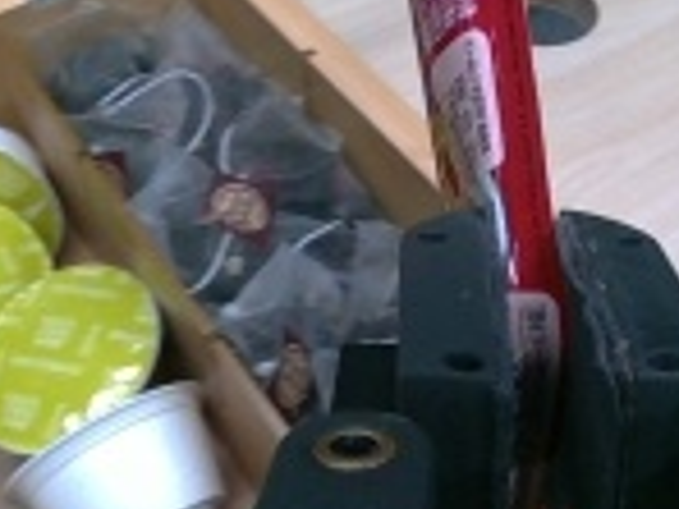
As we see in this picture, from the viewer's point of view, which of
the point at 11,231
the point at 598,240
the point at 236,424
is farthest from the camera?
the point at 11,231

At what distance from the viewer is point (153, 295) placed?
259mm

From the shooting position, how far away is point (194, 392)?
24.7cm

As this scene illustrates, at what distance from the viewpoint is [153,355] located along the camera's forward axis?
249 mm

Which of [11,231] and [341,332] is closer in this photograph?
[341,332]

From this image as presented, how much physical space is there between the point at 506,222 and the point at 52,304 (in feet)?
0.606

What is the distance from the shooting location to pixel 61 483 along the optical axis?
22.8 cm

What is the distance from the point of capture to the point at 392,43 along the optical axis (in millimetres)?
394

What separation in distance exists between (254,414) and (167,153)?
0.085 metres

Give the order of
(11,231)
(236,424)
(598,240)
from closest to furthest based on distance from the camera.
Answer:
(598,240) → (236,424) → (11,231)

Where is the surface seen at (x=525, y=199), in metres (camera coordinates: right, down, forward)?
(0.021, -0.006, 0.108)

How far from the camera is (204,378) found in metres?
0.245

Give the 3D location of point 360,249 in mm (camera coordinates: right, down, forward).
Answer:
(6, -1, 244)

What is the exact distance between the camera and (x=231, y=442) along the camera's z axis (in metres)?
0.248

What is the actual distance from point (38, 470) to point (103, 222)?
70 millimetres

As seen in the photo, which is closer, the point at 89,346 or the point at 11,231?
the point at 89,346

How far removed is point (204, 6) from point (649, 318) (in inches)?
10.40

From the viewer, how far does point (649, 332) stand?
83mm

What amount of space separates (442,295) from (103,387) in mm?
175

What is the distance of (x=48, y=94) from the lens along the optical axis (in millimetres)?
296

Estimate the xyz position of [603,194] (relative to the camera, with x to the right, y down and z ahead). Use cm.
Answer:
(9.2, -2.1, 33.9)

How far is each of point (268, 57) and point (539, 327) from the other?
0.707ft
